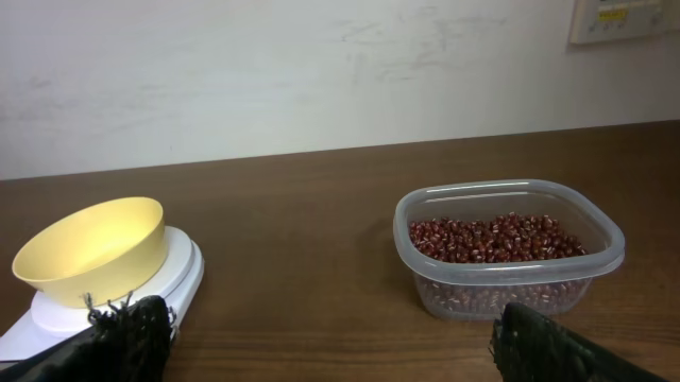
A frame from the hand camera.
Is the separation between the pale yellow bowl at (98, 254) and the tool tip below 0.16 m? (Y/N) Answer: N.
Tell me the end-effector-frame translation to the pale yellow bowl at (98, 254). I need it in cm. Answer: It's 24.8 cm left, 13.5 cm down and 22.0 cm forward in the gripper's frame.
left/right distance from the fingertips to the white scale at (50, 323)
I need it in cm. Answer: For the white scale at (50, 323): 24.2 cm left.
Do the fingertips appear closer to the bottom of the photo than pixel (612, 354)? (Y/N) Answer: N.
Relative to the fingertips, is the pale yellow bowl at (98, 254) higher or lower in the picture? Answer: The pale yellow bowl at (98, 254) is higher in the picture.
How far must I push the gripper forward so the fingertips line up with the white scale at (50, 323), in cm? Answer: About 14.2 cm.
